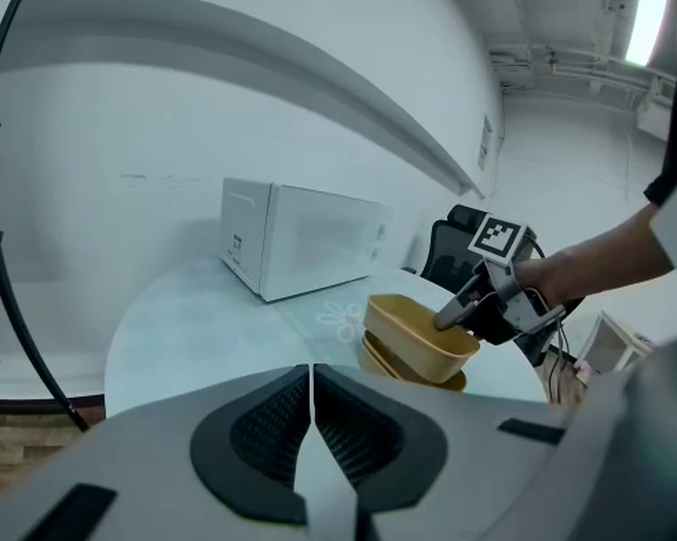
Input: Taking depth into account, what's the distance between pixel (434, 219) and pixel (219, 171)?
Output: around 178.1 cm
Input: Tell me if pixel (434, 219) is beyond 500 cm from the camera. Answer yes or no.
Output: no
Input: Which lies at a shorter distance from the camera: pixel (136, 136) or pixel (452, 216)?
Output: pixel (136, 136)
